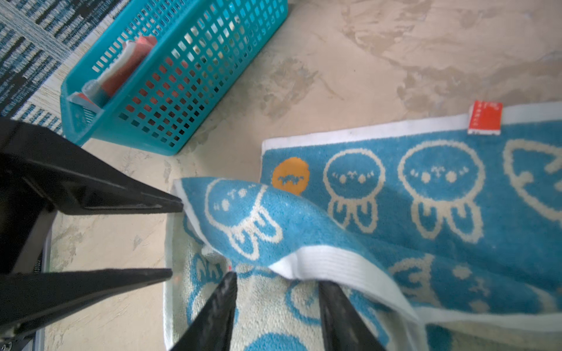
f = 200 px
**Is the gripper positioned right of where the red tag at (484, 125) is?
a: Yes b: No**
b

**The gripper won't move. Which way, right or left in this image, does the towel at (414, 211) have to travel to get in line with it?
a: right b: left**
b

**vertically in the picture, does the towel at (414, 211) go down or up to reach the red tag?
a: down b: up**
b

